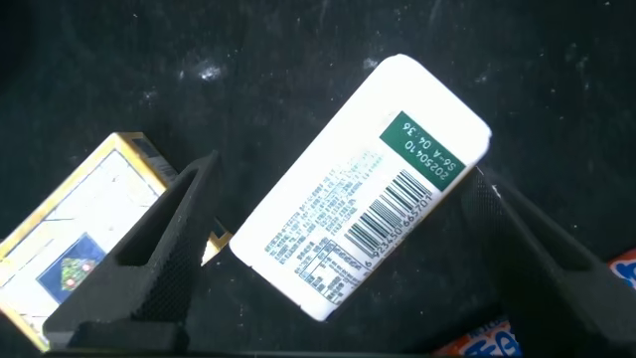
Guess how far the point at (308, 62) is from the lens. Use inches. It's roughly 5.0 inches from the lens.
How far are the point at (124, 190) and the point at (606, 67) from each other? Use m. Straight line: 0.190 meters.
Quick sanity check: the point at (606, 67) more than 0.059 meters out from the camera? Yep.
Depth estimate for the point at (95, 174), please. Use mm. Estimated at 123 millimeters.
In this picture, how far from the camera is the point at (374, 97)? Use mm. The point at (374, 97) sits about 92 millimeters away.
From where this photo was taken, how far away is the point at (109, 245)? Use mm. 128 millimeters or so.
